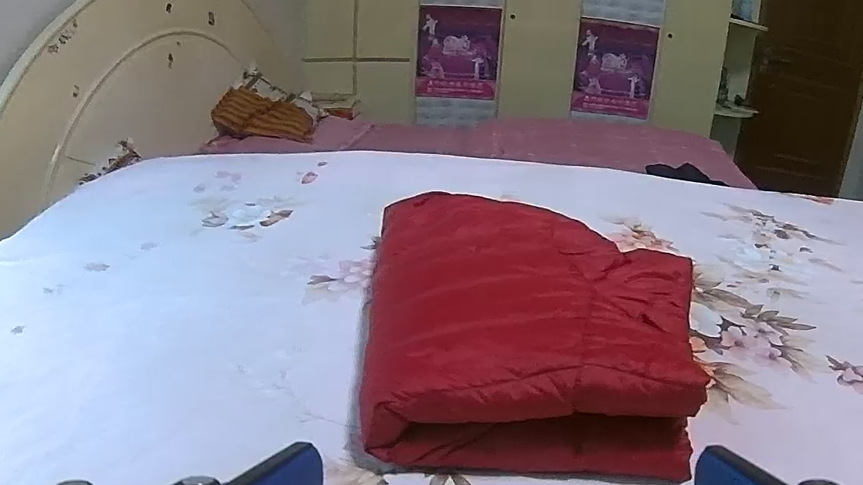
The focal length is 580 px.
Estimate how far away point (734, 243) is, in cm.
73.3
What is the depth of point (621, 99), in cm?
265.2
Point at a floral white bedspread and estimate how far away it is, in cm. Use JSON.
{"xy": [171, 323], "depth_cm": 47.3}
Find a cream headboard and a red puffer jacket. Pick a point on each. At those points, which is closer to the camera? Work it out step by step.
Cream headboard: at (141, 58), depth: about 125.3 cm
Red puffer jacket: at (523, 344), depth: about 36.0 cm
Compare the depths: 36.0 < 125.3
Closer: red puffer jacket
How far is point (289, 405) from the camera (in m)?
0.401
